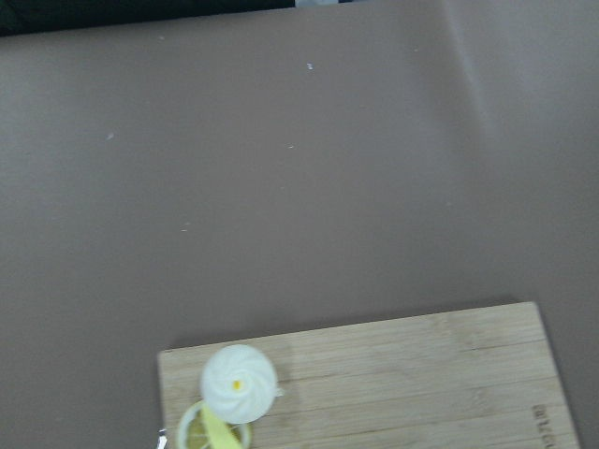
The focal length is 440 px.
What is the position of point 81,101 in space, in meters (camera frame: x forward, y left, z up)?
(0.449, 0.225, 0.130)

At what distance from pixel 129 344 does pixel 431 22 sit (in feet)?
1.470

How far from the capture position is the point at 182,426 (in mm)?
350

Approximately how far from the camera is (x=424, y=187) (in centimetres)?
42.3

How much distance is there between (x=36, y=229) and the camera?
0.413 m

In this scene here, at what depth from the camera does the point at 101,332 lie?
38.8 cm

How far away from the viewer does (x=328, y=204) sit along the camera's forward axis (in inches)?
16.53

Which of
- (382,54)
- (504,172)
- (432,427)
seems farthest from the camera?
(382,54)

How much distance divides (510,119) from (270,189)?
0.832ft

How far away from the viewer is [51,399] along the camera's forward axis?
0.374 metres

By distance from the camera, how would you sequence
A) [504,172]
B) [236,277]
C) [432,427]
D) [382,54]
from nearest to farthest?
1. [432,427]
2. [236,277]
3. [504,172]
4. [382,54]

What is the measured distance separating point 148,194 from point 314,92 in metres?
0.196

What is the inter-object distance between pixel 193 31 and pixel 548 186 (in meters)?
0.400

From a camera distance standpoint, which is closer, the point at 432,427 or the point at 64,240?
the point at 432,427

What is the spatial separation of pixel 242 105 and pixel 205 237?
0.143 m

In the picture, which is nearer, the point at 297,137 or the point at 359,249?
the point at 359,249

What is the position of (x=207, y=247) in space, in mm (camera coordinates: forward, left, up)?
(408, 87, -19)

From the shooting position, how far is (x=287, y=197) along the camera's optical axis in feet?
1.381

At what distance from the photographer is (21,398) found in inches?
14.71

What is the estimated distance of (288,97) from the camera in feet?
1.474

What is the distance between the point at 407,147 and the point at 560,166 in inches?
5.92

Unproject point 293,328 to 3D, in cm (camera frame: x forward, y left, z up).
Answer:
(38.9, 0.6, -9.1)

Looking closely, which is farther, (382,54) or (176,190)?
(382,54)
